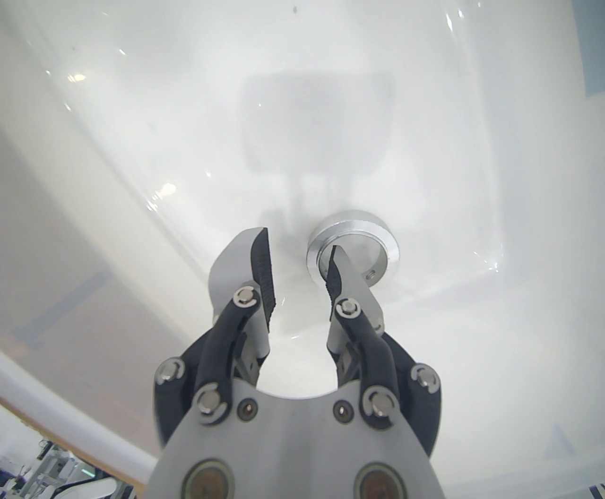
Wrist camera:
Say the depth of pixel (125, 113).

about 4.3 inches

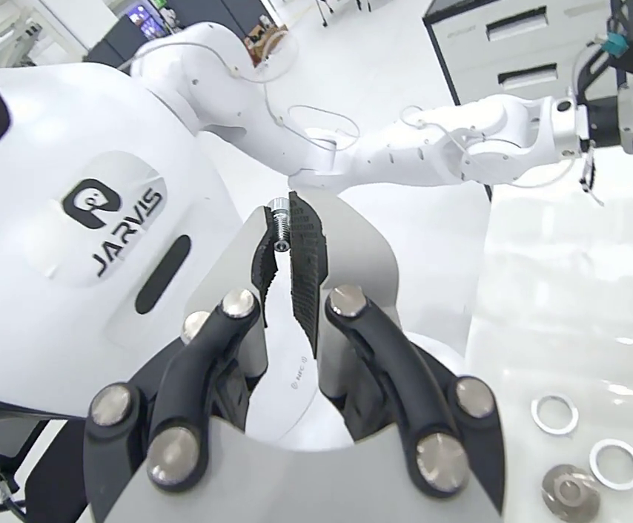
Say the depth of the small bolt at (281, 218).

about 5.0 inches

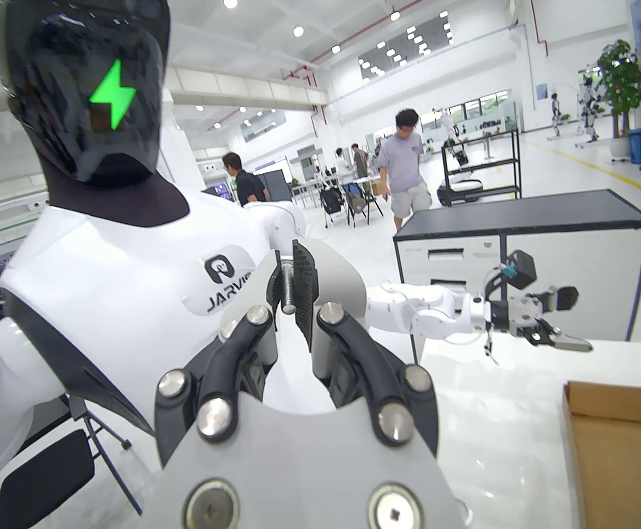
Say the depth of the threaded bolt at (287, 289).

about 4.9 inches

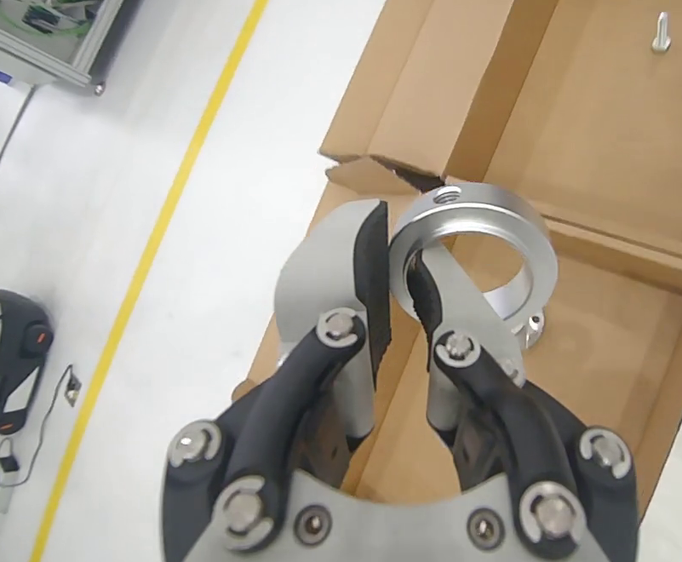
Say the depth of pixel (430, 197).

about 4.6 inches

